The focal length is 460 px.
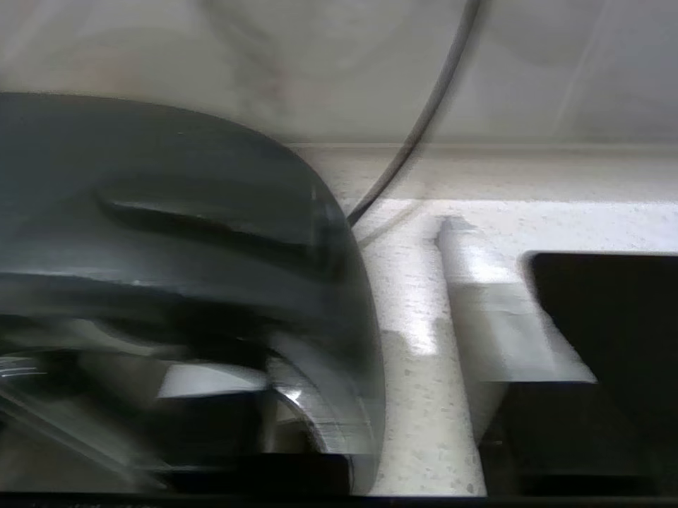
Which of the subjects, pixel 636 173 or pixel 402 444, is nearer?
pixel 402 444

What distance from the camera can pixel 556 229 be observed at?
0.36m

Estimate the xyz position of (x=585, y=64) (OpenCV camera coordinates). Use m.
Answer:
(0.157, -0.121, 0.299)

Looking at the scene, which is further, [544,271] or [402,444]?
[544,271]

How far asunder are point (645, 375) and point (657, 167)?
6.73 inches

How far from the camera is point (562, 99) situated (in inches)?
12.55

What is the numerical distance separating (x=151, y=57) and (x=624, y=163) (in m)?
0.36

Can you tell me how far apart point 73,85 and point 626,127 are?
0.40 meters

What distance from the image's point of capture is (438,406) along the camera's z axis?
11.08 inches

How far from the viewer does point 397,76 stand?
31.3 cm

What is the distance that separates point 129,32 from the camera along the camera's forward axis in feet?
0.95

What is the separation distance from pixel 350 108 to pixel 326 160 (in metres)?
0.06

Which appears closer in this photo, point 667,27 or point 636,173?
point 667,27

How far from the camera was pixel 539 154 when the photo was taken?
1.154 ft

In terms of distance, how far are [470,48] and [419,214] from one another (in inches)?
5.05

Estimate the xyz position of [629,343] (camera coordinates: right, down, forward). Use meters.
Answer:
(0.186, 0.058, 0.299)

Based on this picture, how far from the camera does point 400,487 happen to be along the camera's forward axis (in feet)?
0.81

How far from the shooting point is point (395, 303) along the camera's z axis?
1.069 feet

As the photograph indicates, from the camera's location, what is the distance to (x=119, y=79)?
0.32 metres

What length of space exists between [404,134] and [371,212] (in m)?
0.07

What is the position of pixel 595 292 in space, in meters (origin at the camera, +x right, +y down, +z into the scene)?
(0.176, 0.027, 0.321)
